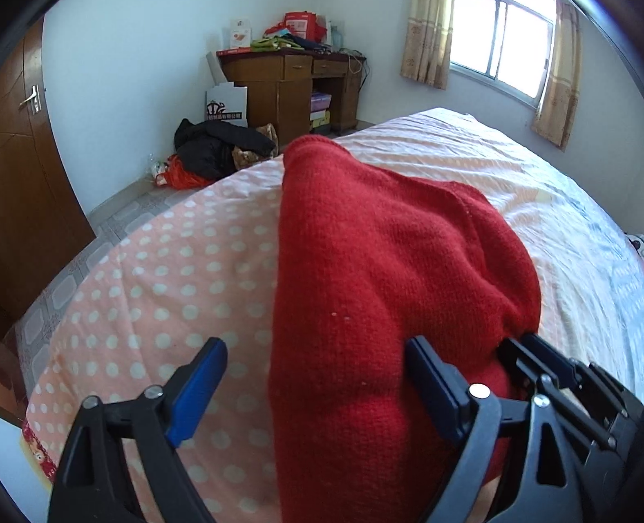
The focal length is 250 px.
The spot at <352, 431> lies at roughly 67 mm from the camera.
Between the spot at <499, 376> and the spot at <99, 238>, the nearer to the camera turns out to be the spot at <499, 376>.
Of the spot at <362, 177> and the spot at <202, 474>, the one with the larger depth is the spot at <362, 177>.
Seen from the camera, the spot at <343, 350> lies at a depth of 82 mm.
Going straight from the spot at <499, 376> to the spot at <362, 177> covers 159 mm.
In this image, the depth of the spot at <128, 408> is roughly 55 mm.
